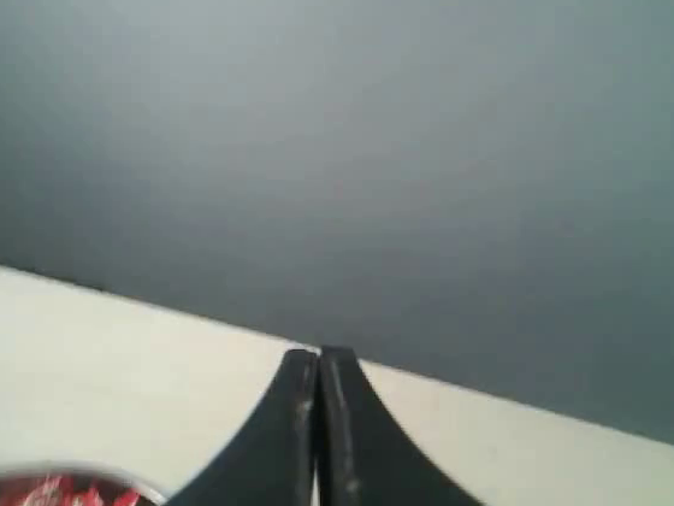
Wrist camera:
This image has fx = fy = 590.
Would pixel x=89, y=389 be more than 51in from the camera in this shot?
no
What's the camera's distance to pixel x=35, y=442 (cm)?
approx. 48.9cm
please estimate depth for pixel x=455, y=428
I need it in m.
approx. 0.586m
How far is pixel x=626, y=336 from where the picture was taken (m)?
approx. 0.814m
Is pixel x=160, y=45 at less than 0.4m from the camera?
no
